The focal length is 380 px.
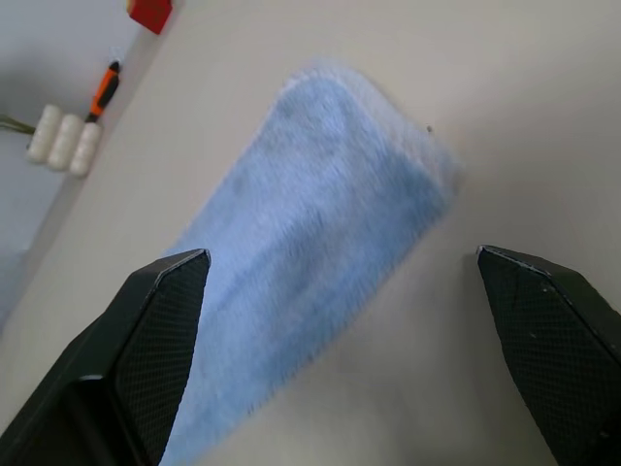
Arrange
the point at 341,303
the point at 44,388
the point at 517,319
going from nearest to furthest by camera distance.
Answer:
1. the point at 44,388
2. the point at 517,319
3. the point at 341,303

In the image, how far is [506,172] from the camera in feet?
0.333

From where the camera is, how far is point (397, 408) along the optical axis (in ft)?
0.348

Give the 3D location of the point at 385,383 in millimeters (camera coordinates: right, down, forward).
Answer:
(23, 44, 111)

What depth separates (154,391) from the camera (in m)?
0.066

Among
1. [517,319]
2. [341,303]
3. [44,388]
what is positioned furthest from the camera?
[341,303]

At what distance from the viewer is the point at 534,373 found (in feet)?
0.242

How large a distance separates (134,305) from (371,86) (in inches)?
4.47

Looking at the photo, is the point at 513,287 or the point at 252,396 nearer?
the point at 513,287

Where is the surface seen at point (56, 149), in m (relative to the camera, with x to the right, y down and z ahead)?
(-0.379, -0.124, 0.581)

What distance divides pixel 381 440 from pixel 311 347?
38mm

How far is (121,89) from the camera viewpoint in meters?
0.605

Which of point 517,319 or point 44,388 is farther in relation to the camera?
point 517,319

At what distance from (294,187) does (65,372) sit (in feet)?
0.378

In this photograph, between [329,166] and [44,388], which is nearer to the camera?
[44,388]

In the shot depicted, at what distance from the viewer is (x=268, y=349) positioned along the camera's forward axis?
150 millimetres

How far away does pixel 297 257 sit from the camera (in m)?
0.150

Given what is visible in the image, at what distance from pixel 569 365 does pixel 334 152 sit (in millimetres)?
102

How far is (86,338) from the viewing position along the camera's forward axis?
6.0cm

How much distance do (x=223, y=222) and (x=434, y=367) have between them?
0.438 feet

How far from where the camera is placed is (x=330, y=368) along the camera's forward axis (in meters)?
0.128

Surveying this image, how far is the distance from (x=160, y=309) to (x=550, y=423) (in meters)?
0.073

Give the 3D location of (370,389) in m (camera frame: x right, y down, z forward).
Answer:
(0.019, 0.047, 0.114)
